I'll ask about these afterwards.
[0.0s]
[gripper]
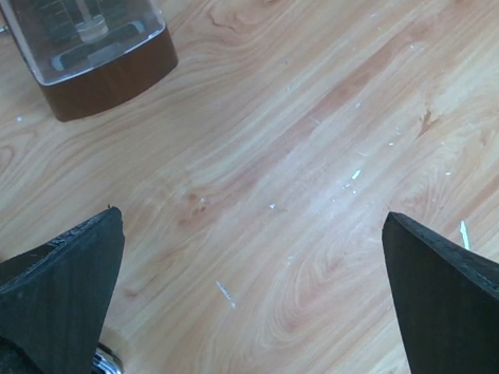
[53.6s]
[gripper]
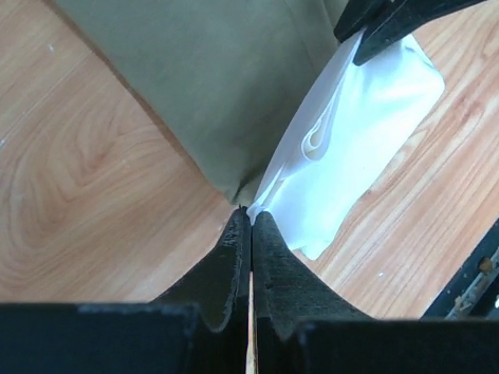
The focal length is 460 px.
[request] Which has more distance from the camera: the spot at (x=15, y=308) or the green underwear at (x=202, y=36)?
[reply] The green underwear at (x=202, y=36) is farther.
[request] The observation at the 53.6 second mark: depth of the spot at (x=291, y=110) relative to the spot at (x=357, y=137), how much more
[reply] 3.6 cm, approximately.
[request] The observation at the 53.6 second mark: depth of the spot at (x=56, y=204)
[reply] Roughly 16.4 cm.
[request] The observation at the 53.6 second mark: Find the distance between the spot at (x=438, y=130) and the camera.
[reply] Looks like 21.9 cm.
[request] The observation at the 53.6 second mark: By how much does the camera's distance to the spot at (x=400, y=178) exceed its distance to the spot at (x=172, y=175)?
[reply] Depth difference is 3.9 cm.
